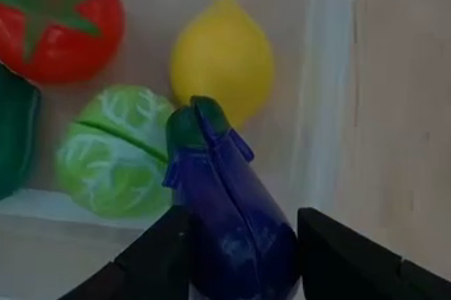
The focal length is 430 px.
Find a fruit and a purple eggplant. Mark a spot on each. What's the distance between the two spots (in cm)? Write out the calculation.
Fruit: pixel (222, 56), depth: about 15.9 cm
Purple eggplant: pixel (245, 275), depth: about 9.0 cm
Gap across the image: about 6.3 cm
Depth gap = 15.9 - 9.0 = 6.9 cm
Straight-line distance = sqrt(gap across the image^2 + depth gap^2) = sqrt(6.3^2 + 6.9^2) = 9.3 cm
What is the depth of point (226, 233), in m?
0.093
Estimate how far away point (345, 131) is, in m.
0.204
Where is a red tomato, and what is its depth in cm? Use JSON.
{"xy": [50, 13], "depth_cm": 14.6}
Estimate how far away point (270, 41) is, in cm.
20.6
